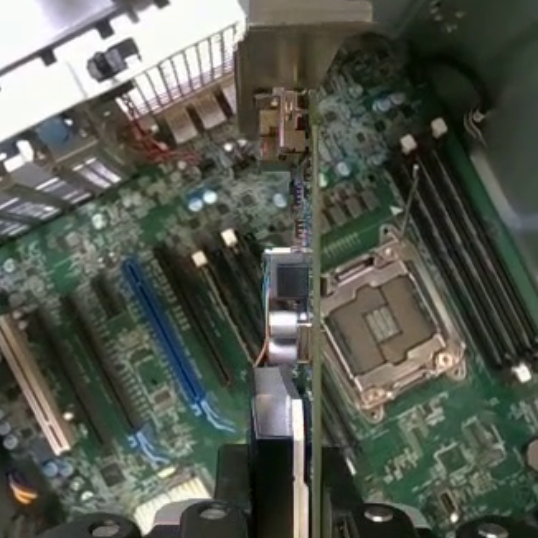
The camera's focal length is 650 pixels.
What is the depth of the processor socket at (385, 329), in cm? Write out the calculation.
Real size ~ 8.0 cm
Opposite edges: (351, 262), (413, 384)
Apparent size = sqrt((413 - 351)**2 + (384 - 262)**2) = 137 px
Depth = focal length * real size / apparent size = 650 * 8.0 / 137 = 38.0 cm
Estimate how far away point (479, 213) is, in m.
0.39
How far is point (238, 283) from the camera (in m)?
0.38
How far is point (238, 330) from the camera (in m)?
0.38
